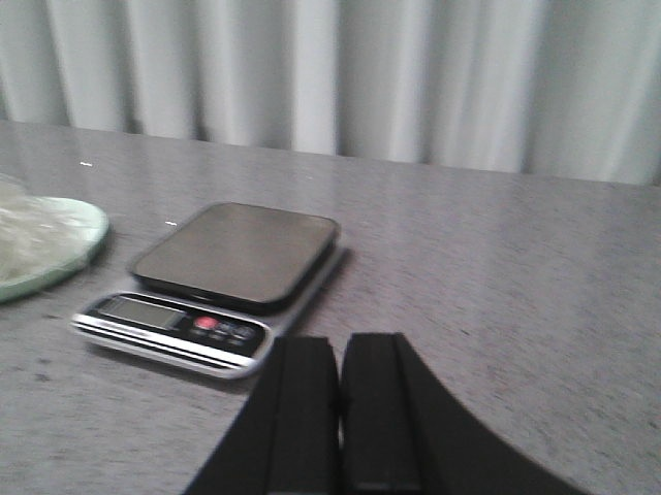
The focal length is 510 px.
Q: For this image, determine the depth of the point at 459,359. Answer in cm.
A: 37
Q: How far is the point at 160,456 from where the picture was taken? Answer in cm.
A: 30
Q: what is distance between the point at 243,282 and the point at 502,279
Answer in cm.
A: 23
